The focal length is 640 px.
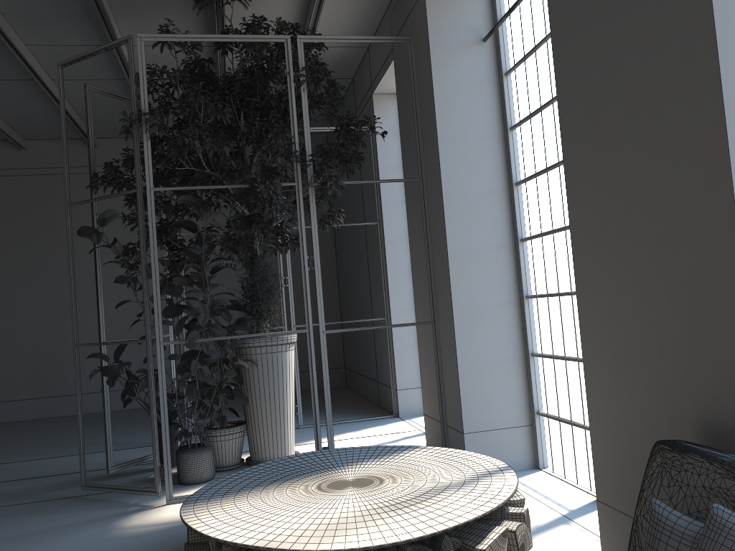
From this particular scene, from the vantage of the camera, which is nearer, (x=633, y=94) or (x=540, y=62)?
(x=633, y=94)

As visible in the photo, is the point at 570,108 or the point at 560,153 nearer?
the point at 570,108

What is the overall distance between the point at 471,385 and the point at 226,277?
6.60m

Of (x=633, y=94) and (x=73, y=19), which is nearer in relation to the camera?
(x=633, y=94)

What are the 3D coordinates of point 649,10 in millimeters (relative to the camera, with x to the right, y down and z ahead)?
(1025, -962, 2309)

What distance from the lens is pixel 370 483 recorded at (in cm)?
326

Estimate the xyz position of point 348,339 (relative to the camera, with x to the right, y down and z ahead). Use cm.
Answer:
(-30, 103, 1019)

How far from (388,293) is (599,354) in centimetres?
462

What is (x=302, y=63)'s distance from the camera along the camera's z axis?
491cm

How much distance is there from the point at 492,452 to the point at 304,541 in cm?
239

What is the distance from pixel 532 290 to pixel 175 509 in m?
2.93

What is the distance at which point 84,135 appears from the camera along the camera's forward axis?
9623 millimetres

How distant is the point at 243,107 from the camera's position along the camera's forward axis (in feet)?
17.7

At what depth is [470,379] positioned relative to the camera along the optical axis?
4609 millimetres

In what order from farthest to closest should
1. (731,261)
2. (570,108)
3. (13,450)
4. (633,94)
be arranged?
1. (13,450)
2. (570,108)
3. (633,94)
4. (731,261)

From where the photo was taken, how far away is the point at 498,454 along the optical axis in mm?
4615

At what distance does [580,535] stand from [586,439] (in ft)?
2.73

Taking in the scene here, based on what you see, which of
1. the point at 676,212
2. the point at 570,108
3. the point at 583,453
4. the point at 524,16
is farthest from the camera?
the point at 524,16

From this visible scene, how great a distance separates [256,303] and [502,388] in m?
2.19

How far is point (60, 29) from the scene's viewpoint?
6422 millimetres

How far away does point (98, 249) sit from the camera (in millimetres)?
5463

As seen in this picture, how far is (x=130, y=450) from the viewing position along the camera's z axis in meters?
6.58

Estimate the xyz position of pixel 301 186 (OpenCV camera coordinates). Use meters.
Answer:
(-0.50, -0.67, 4.83)
